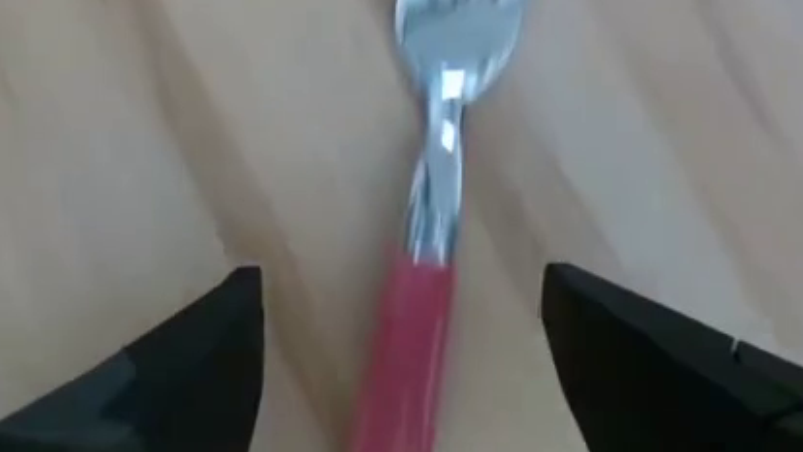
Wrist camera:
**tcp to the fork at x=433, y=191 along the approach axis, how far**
Around 1.9 centimetres to go.

